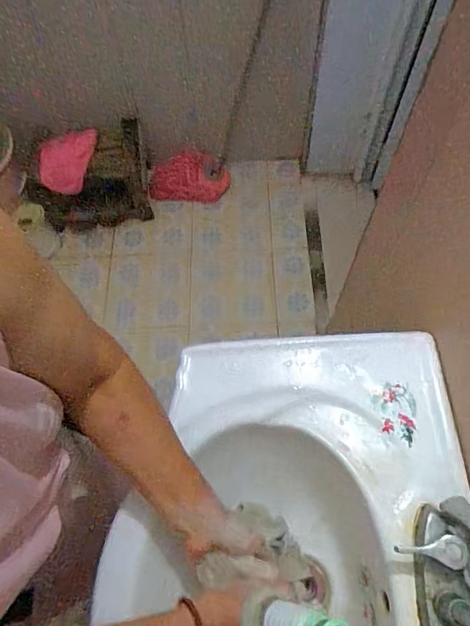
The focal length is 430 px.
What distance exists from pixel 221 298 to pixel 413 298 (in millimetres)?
676

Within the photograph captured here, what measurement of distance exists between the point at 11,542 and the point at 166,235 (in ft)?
4.41

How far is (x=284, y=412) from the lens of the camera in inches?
21.32

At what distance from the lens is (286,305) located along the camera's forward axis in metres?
1.56

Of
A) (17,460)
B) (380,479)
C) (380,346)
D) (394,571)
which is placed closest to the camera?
(17,460)

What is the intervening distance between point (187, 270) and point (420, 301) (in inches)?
32.63

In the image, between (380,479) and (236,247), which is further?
(236,247)

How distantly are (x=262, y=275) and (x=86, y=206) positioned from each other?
666 millimetres

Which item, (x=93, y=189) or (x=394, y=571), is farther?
(x=93, y=189)

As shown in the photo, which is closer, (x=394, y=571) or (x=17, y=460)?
(x=17, y=460)

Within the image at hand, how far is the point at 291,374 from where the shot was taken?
21.98 inches

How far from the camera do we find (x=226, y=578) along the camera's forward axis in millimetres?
459

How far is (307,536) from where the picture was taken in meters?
0.59

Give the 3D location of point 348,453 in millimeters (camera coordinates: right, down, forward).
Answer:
(135, 168, 514)

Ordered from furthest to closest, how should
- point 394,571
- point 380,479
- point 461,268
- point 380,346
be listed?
point 461,268 > point 380,346 > point 380,479 > point 394,571

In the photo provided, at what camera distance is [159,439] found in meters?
0.45

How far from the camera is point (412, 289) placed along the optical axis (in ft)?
4.89

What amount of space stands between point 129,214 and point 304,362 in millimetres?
1218

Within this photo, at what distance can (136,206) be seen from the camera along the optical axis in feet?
5.21

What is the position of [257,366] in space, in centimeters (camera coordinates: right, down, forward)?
(3.0, 7.0, 56.5)

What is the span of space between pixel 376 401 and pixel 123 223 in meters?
1.28

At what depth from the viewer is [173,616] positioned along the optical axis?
420 millimetres

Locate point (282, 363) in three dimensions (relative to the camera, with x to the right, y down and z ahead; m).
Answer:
(0.062, 0.066, 0.562)
